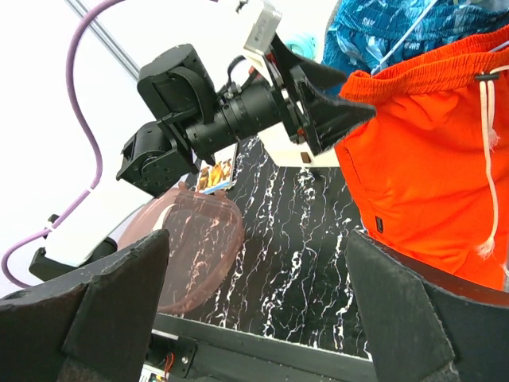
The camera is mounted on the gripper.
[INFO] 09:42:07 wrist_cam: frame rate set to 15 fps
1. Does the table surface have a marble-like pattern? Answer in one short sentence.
Yes, the table surface has a marble-like pattern.
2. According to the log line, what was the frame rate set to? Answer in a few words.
15 fps
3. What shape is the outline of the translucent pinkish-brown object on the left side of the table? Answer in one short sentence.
It has a rounded outline.
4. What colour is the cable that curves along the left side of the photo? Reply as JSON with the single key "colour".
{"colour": "purple"}
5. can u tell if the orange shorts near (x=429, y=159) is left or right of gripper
Right
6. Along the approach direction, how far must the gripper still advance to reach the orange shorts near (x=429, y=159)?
26.1 cm
